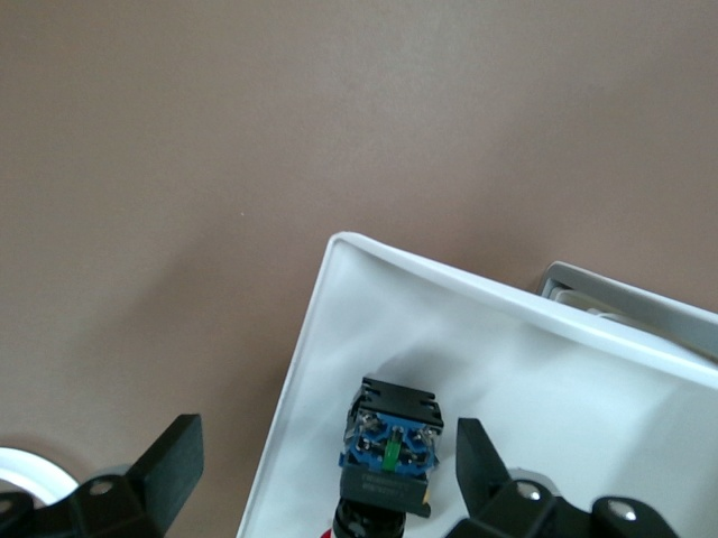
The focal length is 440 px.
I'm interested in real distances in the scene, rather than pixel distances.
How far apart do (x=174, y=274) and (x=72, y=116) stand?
135mm

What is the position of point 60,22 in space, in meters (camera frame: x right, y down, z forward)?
(-0.211, -0.173, 0.301)

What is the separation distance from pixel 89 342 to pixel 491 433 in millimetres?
319

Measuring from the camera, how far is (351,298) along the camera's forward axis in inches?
6.93

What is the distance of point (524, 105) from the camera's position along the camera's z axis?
0.30m

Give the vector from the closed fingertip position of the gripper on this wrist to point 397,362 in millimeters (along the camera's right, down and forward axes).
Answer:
(26, -21, 22)

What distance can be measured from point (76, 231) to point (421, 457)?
1.017 feet

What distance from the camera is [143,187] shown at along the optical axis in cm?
32.2

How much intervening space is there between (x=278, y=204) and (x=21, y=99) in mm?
200

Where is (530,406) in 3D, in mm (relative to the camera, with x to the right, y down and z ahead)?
(74, 60, 190)

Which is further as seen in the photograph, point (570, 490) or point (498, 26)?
point (498, 26)

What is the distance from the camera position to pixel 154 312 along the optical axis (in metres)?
0.34

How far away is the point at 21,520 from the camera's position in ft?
0.32

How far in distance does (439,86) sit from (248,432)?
1.006 ft

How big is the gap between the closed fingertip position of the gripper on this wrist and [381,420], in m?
0.02

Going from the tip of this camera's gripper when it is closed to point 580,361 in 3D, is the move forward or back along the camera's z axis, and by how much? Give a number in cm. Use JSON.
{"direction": "forward", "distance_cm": 1.9}

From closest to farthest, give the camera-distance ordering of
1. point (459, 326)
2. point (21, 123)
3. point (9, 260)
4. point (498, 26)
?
point (459, 326), point (498, 26), point (21, 123), point (9, 260)

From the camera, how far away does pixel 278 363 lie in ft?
1.14

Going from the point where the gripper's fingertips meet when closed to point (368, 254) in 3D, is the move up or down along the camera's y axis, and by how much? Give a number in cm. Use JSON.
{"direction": "up", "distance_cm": 6.6}

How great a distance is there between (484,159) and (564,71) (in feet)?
0.26

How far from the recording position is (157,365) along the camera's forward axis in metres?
0.35

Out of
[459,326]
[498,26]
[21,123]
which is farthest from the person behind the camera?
[21,123]

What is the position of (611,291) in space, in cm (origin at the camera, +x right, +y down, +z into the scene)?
(13.3, 1.1, 22.8)

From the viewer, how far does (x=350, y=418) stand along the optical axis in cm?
17.8

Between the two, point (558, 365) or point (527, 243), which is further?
point (527, 243)

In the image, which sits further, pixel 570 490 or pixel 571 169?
pixel 571 169

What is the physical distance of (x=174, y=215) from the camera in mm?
325
